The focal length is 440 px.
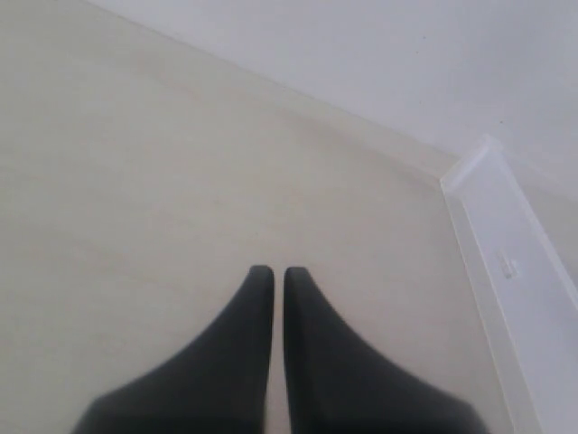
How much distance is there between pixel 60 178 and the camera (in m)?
0.290

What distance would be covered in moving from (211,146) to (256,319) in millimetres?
312

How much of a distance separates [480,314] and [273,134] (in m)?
0.248

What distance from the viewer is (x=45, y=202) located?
27.3 cm

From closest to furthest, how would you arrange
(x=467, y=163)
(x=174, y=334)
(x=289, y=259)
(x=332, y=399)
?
(x=332, y=399), (x=174, y=334), (x=289, y=259), (x=467, y=163)

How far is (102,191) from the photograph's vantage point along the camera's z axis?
29.7cm

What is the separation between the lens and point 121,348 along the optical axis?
22.8 cm

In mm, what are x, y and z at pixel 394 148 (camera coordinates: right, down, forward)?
(134, -60, 555)

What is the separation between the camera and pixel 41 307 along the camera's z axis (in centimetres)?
22.7

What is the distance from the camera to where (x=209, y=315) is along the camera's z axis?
0.265 m

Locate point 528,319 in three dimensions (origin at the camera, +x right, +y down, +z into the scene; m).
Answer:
(0.180, 0.091, 0.333)

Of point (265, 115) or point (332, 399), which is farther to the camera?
point (265, 115)

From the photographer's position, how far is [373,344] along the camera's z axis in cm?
30.2

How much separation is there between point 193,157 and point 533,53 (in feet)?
1.304

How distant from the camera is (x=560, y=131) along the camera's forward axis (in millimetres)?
580

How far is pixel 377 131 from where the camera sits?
1.865 ft

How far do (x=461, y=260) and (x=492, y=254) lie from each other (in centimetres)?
3.8

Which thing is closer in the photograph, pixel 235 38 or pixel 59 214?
pixel 59 214

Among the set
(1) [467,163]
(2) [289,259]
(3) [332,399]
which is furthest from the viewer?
(1) [467,163]

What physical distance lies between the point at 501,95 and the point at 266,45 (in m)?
0.288

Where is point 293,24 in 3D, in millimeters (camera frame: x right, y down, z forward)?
(7, -179, 464)

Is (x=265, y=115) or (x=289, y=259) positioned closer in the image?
(x=289, y=259)

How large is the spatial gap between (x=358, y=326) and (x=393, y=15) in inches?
12.60
